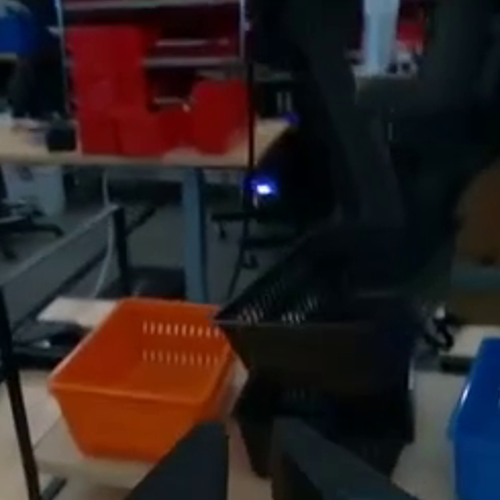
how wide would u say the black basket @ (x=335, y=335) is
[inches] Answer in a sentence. The real-world width of the black basket @ (x=335, y=335) is close to 4.9 inches.
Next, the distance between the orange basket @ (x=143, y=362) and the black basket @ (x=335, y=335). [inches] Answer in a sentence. Going straight from the orange basket @ (x=143, y=362) to the black basket @ (x=335, y=335) covers 9.3 inches.
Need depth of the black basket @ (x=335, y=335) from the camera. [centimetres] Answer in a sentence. Measured from the camera, the black basket @ (x=335, y=335) is 37.6 centimetres away.
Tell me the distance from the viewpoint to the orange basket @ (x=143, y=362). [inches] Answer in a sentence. The camera is separated from the orange basket @ (x=143, y=362) by 22.6 inches.
